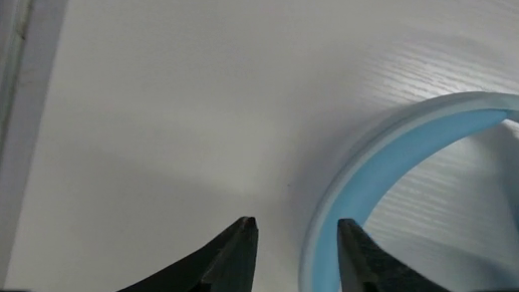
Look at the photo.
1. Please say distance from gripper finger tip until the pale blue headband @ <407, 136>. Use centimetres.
The pale blue headband @ <407, 136> is 7.7 centimeters away.
